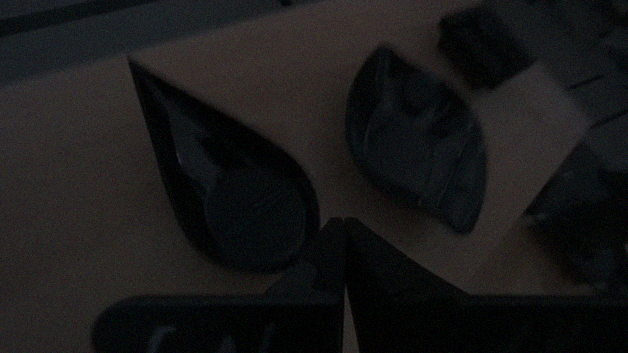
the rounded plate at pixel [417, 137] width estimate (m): 0.084
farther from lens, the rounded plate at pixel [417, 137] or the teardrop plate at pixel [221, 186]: rounded plate
